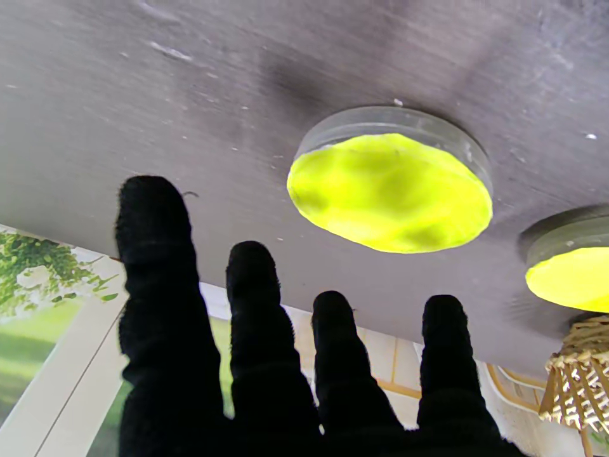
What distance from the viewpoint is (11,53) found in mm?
155

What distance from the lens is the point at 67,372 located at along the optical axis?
16.63 inches

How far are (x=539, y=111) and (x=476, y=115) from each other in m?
0.020

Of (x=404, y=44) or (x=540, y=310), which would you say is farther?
(x=540, y=310)

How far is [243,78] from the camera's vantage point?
0.431 feet

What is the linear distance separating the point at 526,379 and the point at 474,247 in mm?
483

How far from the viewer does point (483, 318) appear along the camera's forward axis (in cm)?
32.2

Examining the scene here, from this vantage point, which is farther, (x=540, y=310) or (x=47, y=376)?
(x=47, y=376)

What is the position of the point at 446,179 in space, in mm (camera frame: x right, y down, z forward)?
(54, -18, 125)

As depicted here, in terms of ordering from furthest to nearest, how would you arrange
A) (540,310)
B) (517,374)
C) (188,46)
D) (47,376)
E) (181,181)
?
1. (517,374)
2. (47,376)
3. (540,310)
4. (181,181)
5. (188,46)

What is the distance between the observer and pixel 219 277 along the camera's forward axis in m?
0.429

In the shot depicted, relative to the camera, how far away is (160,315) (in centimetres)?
8.6

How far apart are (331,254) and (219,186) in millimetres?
101

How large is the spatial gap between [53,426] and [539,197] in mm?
498

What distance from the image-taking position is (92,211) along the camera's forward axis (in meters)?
0.320

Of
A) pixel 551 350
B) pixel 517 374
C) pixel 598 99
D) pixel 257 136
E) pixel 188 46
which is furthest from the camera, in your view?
pixel 517 374

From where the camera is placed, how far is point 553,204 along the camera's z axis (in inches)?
5.77

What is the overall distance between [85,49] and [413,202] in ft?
0.470

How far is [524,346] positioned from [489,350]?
0.177 ft

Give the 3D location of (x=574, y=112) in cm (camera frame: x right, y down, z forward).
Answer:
(8.7, -3.8, 10.3)

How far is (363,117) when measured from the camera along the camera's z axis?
12.6cm

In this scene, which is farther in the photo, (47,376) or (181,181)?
(47,376)

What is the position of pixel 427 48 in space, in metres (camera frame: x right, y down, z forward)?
(0.037, -0.054, 0.100)
